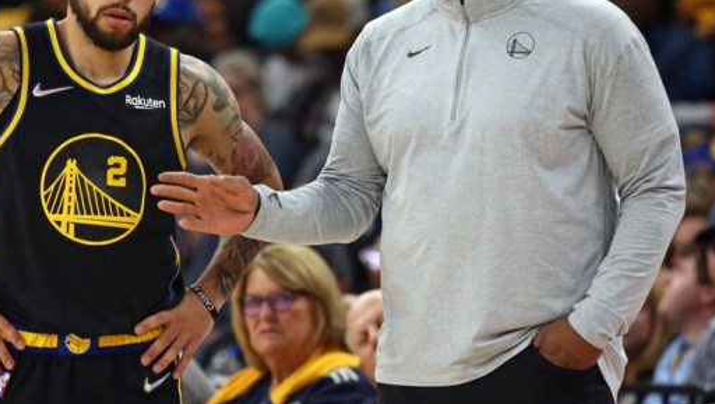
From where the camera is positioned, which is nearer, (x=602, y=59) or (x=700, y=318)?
(x=602, y=59)

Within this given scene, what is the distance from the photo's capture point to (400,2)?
2049 centimetres

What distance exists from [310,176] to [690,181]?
2.44m

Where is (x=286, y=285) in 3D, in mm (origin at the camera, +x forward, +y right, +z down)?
(12717, -241, 287)

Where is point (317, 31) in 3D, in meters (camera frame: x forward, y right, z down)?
(20.69, -0.22, -0.95)

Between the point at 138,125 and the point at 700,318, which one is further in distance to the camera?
the point at 700,318

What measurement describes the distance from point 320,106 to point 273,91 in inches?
32.7

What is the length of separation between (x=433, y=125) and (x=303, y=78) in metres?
12.6

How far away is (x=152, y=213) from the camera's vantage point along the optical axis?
28.2 feet

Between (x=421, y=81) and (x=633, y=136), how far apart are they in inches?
20.7

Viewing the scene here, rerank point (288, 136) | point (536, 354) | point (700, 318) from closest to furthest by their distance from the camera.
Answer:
point (536, 354)
point (700, 318)
point (288, 136)

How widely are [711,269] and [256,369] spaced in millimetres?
2225

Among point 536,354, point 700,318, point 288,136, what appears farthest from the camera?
point 288,136

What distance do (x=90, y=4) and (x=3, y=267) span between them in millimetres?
640

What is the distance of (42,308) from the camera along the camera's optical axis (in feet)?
27.6

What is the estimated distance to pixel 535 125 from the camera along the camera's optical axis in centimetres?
786

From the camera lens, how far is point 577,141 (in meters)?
7.95

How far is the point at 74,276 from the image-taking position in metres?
8.42

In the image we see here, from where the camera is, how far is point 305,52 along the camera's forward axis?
20825 millimetres

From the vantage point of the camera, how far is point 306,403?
12313 millimetres

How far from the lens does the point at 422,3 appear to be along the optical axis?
28.0ft

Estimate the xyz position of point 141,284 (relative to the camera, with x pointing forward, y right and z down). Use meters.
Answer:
(8.59, -0.50, 0.19)

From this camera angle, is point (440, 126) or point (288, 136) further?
point (288, 136)
